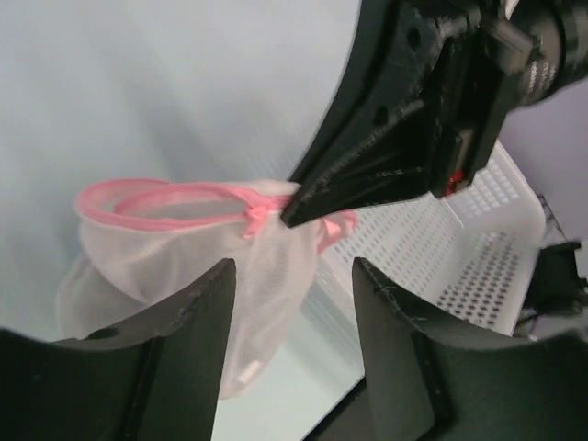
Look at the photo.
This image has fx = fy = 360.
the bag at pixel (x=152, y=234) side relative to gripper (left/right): left
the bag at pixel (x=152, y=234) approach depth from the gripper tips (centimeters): 2.6
